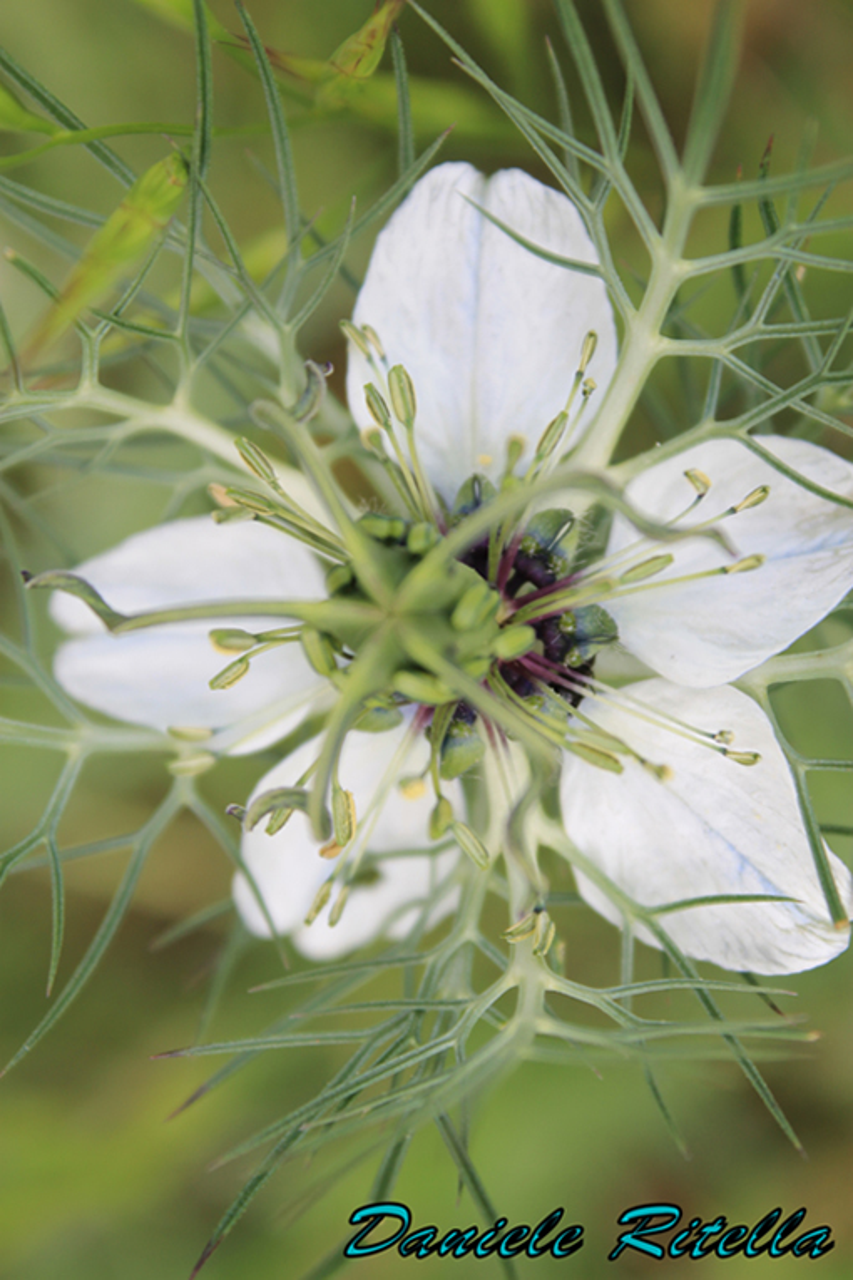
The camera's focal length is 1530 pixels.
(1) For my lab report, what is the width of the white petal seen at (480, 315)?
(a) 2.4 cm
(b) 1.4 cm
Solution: b
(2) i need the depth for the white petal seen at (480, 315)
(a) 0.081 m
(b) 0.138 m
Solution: a
